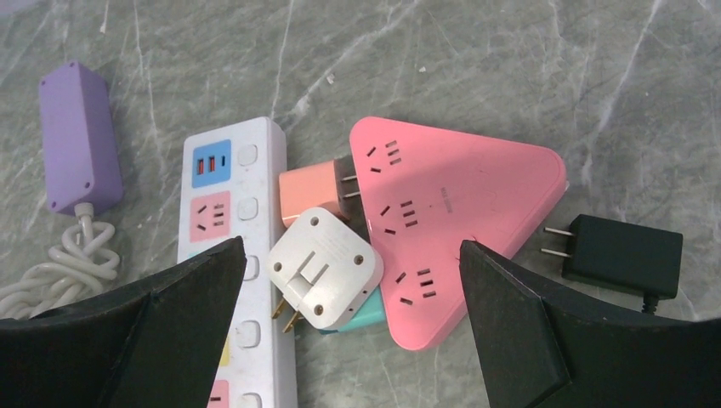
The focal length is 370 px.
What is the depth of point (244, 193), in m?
0.26
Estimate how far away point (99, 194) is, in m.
0.31
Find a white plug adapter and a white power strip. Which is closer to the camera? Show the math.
White plug adapter: pixel (324, 263), depth ≈ 21.6 cm
White power strip: pixel (234, 155), depth ≈ 27.4 cm
Comparison: 21.6 < 27.4
Answer: white plug adapter
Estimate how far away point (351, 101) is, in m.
0.30
